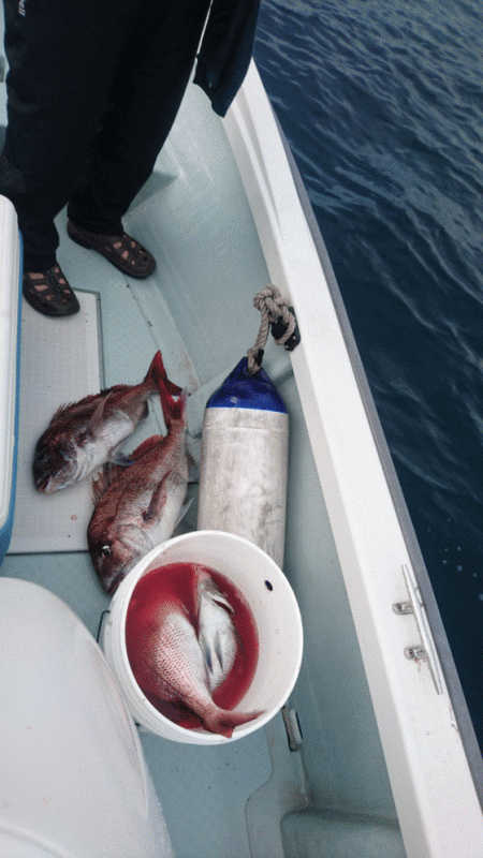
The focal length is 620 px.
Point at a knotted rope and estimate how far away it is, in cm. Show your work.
Location: (268, 319)
Opposite edges: (252, 374), (279, 290)
Size in pixels = sqrt((279 - 252)^2 + (374 - 290)^2) = 88 px
Actual size: about 17.3 cm
Distance from the camera = focal length * actual size / size in pixels = 620 * 17.3 / 88 = 121.9 cm
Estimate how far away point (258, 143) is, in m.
1.453
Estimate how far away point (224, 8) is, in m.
1.167
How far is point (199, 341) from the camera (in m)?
1.572
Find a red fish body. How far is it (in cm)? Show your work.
Location: (138, 498)
Opposite edges: (102, 583), (184, 395)
Size in pixels = sqrt((184 - 102)^2 + (583 - 395)^2) = 205 px
Actual size: about 42.6 cm
Distance from the camera = focal length * actual size / size in pixels = 620 * 42.6 / 205 = 128.8 cm
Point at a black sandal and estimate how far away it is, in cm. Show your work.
Location: (116, 250)
Opposite edges: (67, 226), (154, 268)
Size in pixels = sqrt((154 - 67)^2 + (268 - 226)^2) = 97 px
Actual size: about 26.1 cm
Distance from the camera = focal length * actual size / size in pixels = 620 * 26.1 / 97 = 166.8 cm
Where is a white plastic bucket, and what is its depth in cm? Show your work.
Location: (265, 615)
Opposite edges: (173, 739), (252, 544)
Size in pixels = sqrt((252 - 173)^2 + (739 - 544)^2) = 210 px
Actual size: about 34.6 cm
Distance from the camera = focal length * actual size / size in pixels = 620 * 34.6 / 210 = 102.2 cm
